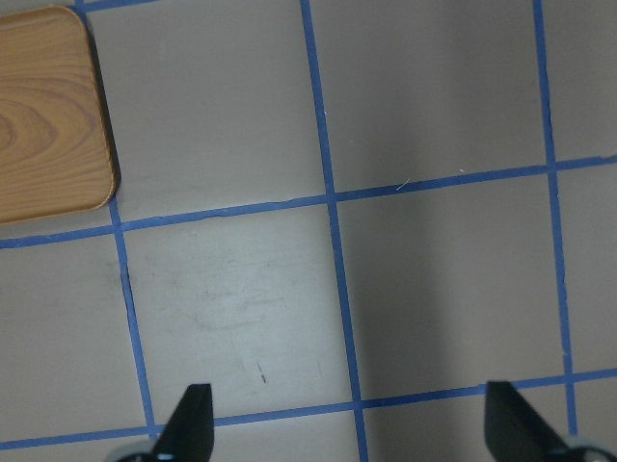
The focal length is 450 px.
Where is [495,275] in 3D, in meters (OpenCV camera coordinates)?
(0.202, 0.051, 0.495)

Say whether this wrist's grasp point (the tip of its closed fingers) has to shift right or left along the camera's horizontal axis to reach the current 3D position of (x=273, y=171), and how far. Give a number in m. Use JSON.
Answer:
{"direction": "left", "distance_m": 0.055}

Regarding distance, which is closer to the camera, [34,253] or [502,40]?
[502,40]

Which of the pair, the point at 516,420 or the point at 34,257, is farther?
the point at 34,257

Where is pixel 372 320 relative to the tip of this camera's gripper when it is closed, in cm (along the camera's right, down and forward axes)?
(5.6, 4.3, 34.2)

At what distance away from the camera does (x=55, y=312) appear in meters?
0.510

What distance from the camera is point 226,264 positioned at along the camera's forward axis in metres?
0.501

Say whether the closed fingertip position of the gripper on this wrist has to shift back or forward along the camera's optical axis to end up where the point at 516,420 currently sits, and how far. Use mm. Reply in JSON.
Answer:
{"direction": "back", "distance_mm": 38}

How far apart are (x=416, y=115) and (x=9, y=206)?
464 millimetres

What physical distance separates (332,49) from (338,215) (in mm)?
178

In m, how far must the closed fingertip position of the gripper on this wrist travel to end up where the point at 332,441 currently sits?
0.402

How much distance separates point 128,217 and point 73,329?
14.7 centimetres

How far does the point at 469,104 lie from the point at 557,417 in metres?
0.368

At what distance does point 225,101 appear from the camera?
0.485m

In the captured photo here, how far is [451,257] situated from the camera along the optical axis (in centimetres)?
49.4

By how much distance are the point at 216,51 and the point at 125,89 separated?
108 mm

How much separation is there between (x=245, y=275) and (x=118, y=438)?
24.7 centimetres

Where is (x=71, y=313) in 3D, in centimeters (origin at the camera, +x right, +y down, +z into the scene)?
(-27.6, 9.5, 51.0)

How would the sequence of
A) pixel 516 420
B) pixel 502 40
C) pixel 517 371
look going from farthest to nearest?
pixel 517 371 → pixel 502 40 → pixel 516 420

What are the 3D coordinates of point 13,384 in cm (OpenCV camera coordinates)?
(-35.0, 18.1, 51.9)

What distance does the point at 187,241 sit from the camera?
49.9 centimetres

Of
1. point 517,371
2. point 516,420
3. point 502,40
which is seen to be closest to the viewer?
point 516,420

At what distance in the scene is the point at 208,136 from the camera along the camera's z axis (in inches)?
19.24

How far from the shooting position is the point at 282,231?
496 millimetres

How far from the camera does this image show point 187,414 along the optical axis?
0.408ft

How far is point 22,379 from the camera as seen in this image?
1.699 ft
